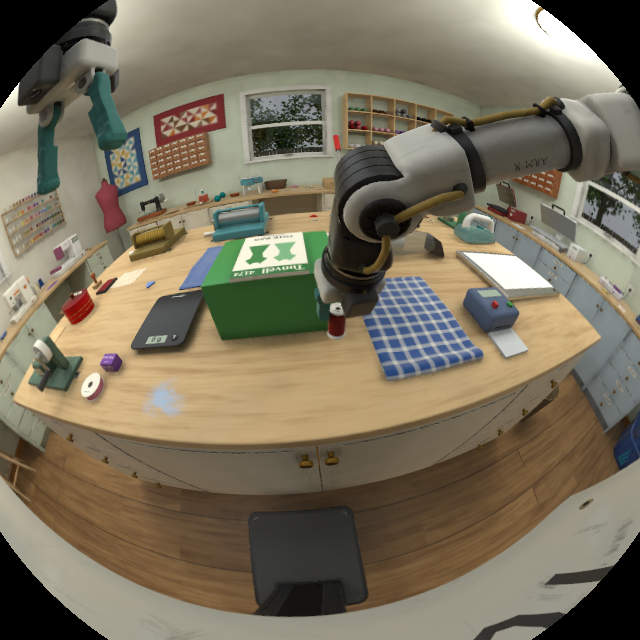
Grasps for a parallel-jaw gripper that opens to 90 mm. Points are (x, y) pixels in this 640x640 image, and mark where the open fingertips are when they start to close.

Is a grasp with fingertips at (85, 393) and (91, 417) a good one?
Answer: No

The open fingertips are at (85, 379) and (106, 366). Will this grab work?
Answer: No

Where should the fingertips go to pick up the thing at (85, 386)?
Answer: [[84, 402], [104, 374]]

